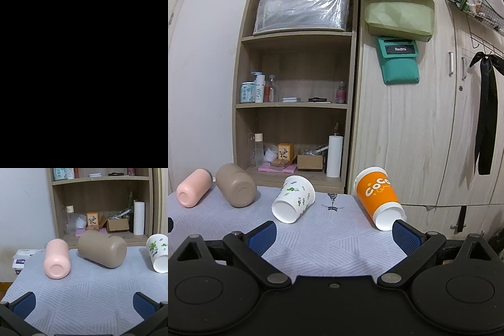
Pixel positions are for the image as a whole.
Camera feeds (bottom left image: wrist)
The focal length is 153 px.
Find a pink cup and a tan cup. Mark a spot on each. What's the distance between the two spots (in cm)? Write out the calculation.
Pink cup: at (57, 259), depth ≈ 31.4 cm
Tan cup: at (102, 248), depth ≈ 33.5 cm
Difference in the image plane ≈ 10.0 cm
Depth difference = 33.5 - 31.4 = 2.1 cm
Straight-line distance = sqrt(difference in the image plane^2 + depth difference^2) = sqrt(10.0^2 + 2.1^2) = 10.2 cm
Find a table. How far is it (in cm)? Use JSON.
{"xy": [91, 286], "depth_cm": 30.3}
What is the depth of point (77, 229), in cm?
91.0
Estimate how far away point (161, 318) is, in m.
0.07
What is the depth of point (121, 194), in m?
0.89
